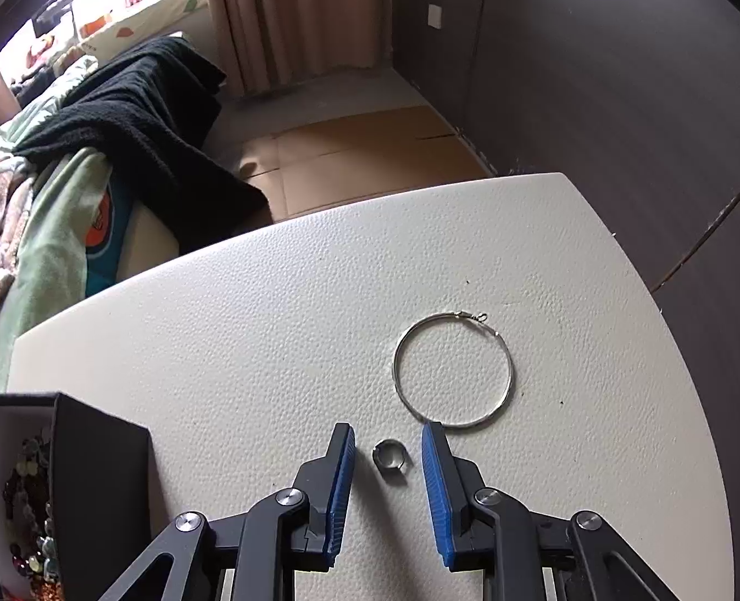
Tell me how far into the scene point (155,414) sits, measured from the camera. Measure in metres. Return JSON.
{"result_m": 0.128}
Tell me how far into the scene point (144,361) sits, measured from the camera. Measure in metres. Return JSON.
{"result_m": 0.142}
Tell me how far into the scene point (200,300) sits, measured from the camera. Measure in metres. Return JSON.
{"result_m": 0.157}
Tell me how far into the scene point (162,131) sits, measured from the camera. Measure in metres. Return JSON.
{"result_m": 0.483}
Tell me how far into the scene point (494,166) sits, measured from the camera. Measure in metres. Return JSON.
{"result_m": 0.835}
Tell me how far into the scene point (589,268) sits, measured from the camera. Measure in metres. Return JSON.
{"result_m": 0.153}
